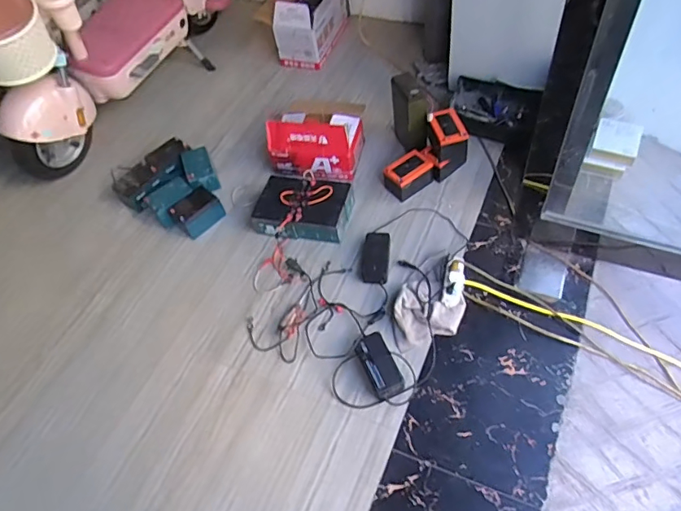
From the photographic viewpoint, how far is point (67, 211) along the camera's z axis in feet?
6.427

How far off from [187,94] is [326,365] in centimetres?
144.7

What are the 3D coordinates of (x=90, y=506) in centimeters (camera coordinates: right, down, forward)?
(-61.1, 61.8, 127.9)

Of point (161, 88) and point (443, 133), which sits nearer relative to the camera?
point (443, 133)

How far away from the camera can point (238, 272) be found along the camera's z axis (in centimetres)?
161.2

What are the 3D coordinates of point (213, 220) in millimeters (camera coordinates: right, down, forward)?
(-432, -119, 1755)

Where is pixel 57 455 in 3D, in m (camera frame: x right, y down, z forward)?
(-0.732, 0.519, 1.357)

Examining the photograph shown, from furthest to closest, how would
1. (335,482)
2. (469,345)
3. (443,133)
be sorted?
(443,133)
(469,345)
(335,482)

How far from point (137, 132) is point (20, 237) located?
596mm

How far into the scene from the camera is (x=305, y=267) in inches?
63.56

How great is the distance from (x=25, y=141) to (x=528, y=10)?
1.703 metres

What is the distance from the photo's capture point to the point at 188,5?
2.265 meters

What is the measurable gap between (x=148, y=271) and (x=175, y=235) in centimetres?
15.1

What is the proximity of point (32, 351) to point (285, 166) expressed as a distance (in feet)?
3.183

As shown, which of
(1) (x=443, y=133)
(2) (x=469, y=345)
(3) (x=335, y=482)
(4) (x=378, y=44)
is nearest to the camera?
(3) (x=335, y=482)

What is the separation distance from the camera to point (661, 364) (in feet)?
4.577

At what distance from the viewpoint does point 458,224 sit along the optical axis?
1.658m

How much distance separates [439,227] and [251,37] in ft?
4.831

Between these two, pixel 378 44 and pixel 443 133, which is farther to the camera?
pixel 378 44

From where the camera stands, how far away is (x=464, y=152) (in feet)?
5.773

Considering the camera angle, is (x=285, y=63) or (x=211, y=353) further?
(x=285, y=63)

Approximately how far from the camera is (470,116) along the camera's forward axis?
76.35 inches

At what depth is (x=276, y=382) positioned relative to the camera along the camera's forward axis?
1.404 meters
